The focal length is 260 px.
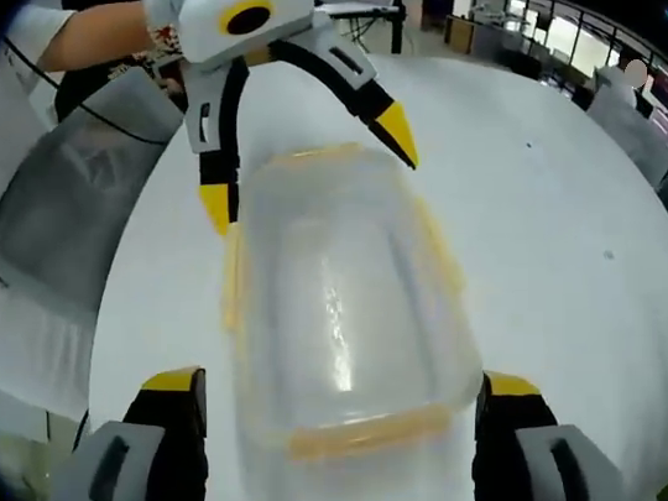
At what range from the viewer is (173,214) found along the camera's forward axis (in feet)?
0.84

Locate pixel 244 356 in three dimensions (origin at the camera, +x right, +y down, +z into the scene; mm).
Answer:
(-65, 77, 171)

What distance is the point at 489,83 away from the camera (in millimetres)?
479

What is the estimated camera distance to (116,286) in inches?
8.16

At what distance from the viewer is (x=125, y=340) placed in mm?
174

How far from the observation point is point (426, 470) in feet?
0.38

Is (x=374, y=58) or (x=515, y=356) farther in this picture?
(x=374, y=58)

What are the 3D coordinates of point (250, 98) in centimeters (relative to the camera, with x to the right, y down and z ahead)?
(-16.0, -29.4, 42.4)

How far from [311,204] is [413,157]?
11.2 centimetres

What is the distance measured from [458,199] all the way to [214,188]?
0.729ft

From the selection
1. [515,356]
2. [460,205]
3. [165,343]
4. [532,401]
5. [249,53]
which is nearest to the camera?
[532,401]

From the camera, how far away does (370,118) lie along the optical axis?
15.2cm

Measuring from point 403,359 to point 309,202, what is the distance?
16.4cm

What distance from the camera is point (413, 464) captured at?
0.12 m

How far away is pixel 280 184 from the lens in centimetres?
26.6

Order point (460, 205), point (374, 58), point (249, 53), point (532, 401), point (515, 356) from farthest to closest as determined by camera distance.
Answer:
point (374, 58) → point (460, 205) → point (515, 356) → point (249, 53) → point (532, 401)

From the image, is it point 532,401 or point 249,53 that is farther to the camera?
point 249,53

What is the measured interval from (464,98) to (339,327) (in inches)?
18.95

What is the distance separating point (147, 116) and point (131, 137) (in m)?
0.06

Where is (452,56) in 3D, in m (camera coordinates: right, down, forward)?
(1.772, -2.964, 2.849)

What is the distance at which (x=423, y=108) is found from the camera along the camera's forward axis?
36.1 cm

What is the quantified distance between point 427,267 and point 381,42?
8.680ft

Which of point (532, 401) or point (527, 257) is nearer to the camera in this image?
point (532, 401)
